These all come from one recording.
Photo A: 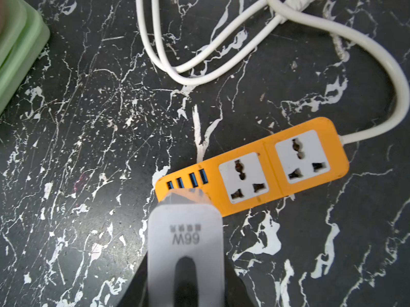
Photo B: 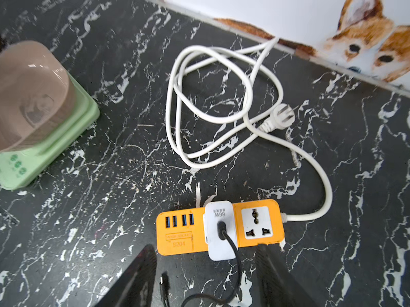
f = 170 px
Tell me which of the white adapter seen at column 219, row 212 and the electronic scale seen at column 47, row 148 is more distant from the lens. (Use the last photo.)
Farther: the electronic scale
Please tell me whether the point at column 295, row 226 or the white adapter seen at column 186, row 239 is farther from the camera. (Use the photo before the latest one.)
the point at column 295, row 226
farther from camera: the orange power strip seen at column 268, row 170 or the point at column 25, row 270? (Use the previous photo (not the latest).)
The point at column 25, row 270 is farther.
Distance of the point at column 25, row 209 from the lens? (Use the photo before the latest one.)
193 mm.
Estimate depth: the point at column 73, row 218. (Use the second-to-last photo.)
I'd say 189 mm.
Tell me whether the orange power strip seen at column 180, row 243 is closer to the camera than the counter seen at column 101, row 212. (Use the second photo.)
Yes
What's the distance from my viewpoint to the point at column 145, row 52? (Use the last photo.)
Estimated at 332 mm.
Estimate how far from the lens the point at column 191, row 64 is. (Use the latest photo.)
Maybe 314 mm.
